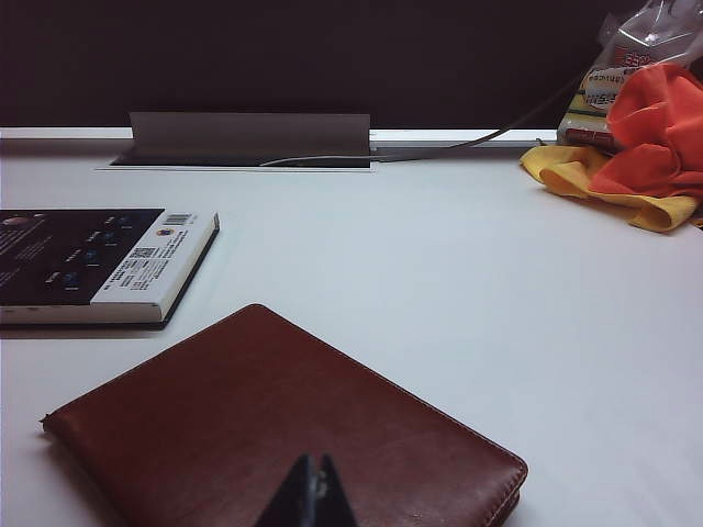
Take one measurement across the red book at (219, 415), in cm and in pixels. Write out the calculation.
Actual size ≈ 22.5 cm
Endpoints: (47, 415), (447, 415)
Size in pixels = 447 − 47 = 400 px
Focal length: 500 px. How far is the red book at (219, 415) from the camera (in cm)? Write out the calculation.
Distance = focal length × actual size ÷ size in pixels = 500 × 22.5 ÷ 400 = 28.1 cm
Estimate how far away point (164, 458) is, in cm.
25.4
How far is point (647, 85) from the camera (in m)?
0.615
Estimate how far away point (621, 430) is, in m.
0.298
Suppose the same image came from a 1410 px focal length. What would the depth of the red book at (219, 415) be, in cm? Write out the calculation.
Distance = focal length × actual size ÷ size in pixels = 1410 × 22.5 ÷ 400 = 79.3 cm
